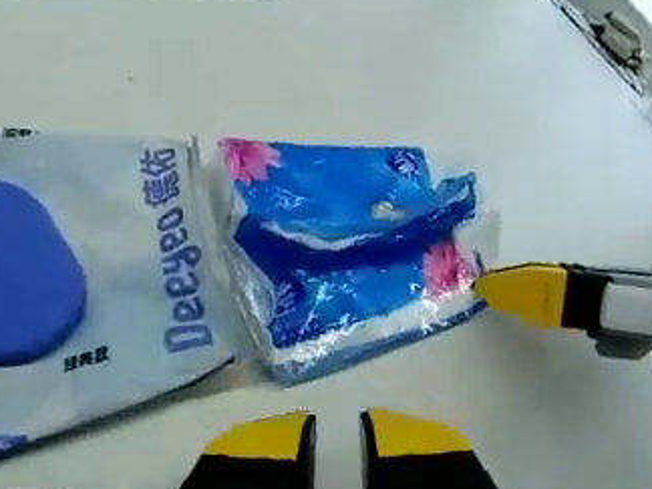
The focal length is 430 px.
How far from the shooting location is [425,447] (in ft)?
0.298

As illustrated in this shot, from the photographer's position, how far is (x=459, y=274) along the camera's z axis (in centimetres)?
21.7

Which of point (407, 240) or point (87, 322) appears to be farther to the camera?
point (407, 240)

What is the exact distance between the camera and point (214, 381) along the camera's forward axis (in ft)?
0.485

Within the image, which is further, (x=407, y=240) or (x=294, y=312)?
(x=407, y=240)

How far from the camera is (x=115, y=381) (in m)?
0.120

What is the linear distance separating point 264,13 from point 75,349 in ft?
0.836

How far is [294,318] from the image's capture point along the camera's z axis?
163mm

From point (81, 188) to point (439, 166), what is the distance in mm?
210

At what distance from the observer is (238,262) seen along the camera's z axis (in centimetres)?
14.7

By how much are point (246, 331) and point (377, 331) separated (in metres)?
0.064

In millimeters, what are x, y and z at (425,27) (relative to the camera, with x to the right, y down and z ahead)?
(98, -215, 375)

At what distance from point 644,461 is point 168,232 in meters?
0.348

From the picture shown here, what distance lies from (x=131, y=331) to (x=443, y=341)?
0.142 meters

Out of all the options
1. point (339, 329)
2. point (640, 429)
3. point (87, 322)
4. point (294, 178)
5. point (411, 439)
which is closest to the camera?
point (411, 439)

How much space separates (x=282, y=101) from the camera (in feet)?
0.766

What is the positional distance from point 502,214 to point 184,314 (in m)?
0.218

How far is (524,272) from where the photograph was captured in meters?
0.186

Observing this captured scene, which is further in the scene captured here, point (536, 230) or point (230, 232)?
point (536, 230)

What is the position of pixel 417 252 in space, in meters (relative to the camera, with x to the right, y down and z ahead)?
(0.046, 0.004, 0.209)

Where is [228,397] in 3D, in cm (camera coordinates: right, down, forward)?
(-3.6, 5.6, 14.7)

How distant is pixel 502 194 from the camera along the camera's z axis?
0.282 meters

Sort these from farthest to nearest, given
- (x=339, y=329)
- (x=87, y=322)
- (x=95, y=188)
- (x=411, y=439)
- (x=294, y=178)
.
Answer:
(x=294, y=178) → (x=339, y=329) → (x=95, y=188) → (x=87, y=322) → (x=411, y=439)
